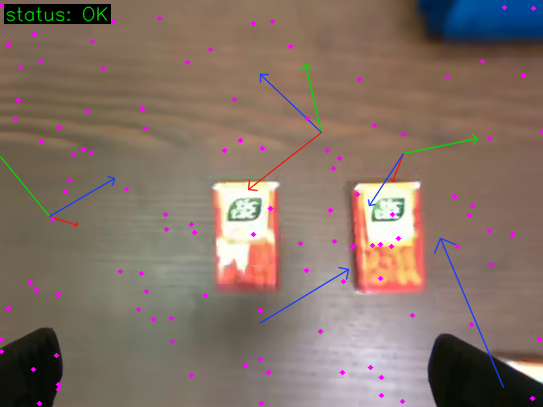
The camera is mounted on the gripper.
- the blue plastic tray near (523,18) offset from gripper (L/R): 156 mm to the right
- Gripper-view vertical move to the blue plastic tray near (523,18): Up
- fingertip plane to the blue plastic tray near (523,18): 190 mm
